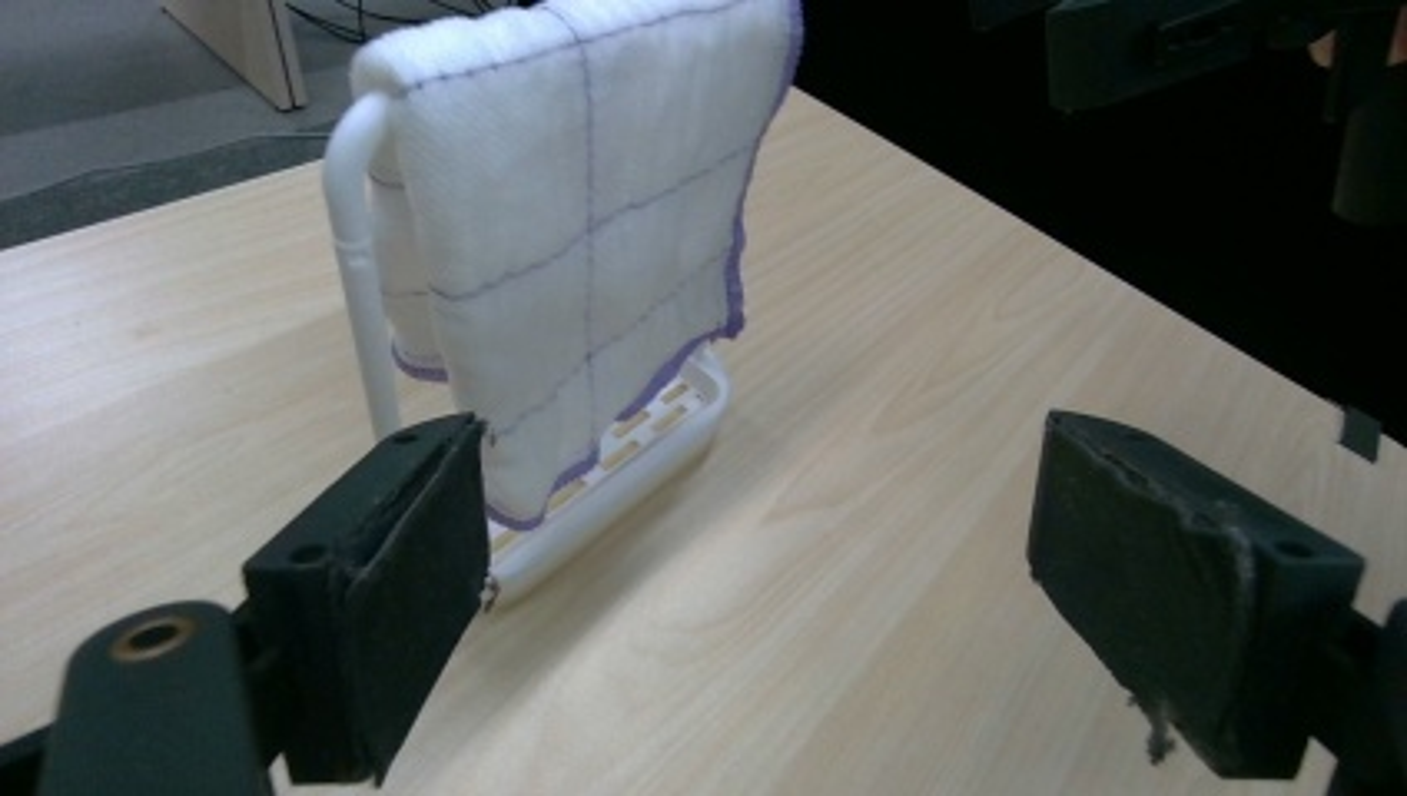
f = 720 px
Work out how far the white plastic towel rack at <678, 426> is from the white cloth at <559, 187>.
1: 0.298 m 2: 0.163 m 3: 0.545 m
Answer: 2: 0.163 m
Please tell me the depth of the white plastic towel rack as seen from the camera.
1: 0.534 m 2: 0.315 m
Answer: 2: 0.315 m
